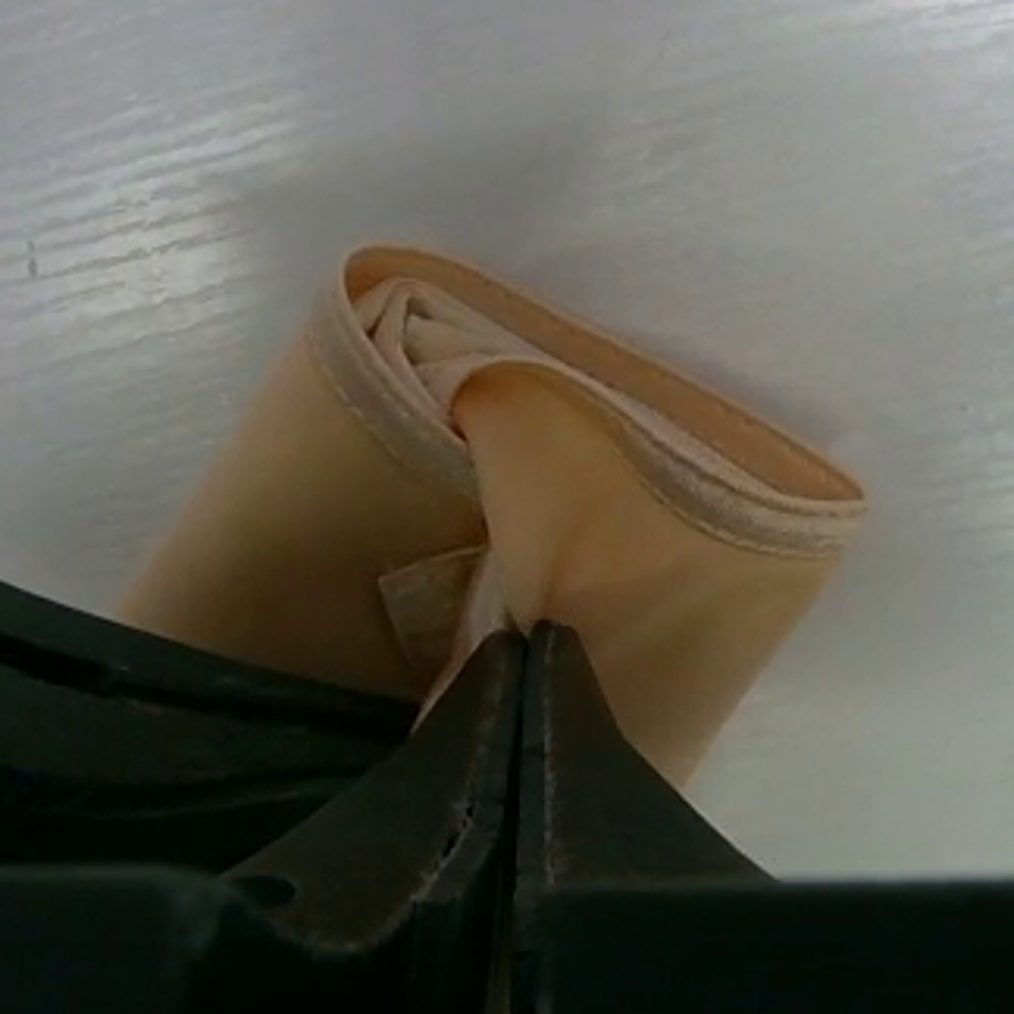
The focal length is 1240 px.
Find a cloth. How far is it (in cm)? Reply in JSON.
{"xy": [455, 467], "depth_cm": 14.5}
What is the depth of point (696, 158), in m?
0.155
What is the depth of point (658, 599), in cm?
14.6
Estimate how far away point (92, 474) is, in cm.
18.5
